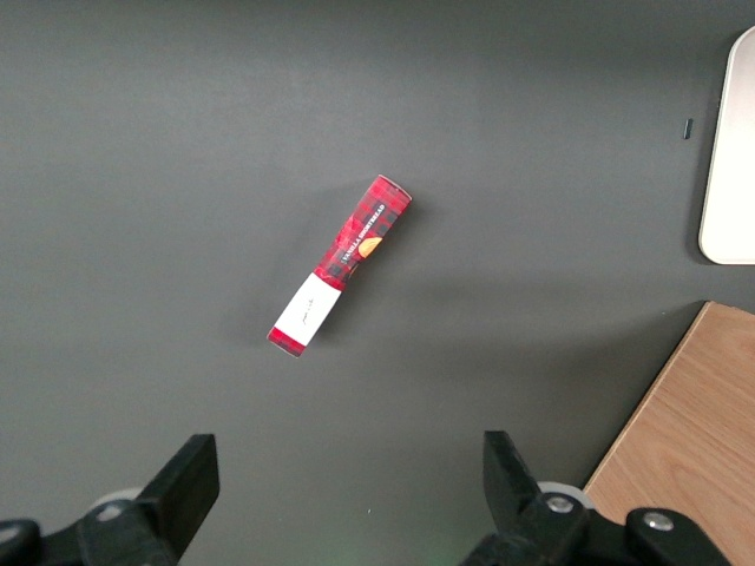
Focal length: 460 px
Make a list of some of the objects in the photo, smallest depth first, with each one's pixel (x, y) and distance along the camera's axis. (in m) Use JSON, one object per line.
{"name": "red snack packet", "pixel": [383, 202], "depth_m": 0.464}
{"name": "wooden board", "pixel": [688, 447], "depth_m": 0.514}

